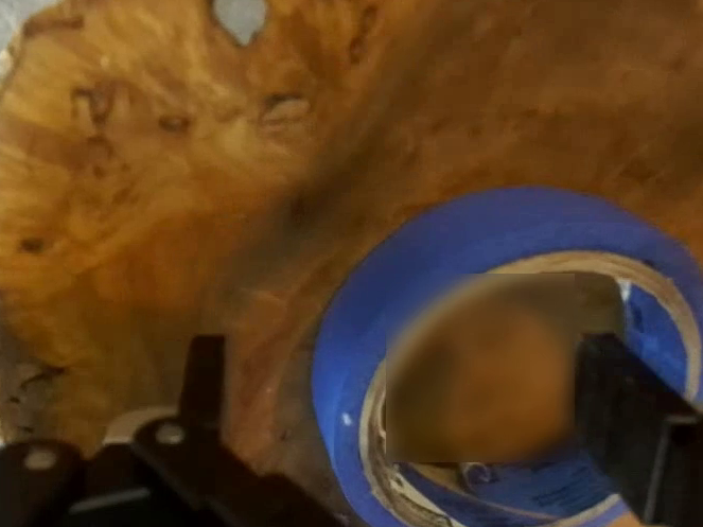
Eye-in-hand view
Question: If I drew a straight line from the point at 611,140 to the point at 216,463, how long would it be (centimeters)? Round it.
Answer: Around 12 cm.

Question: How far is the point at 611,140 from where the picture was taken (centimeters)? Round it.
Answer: Around 19 cm.

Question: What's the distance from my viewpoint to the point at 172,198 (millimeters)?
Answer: Around 149 mm.

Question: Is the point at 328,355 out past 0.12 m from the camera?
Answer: Yes.

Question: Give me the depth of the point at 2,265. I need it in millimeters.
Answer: Around 129 mm.

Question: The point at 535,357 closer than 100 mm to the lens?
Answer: No.

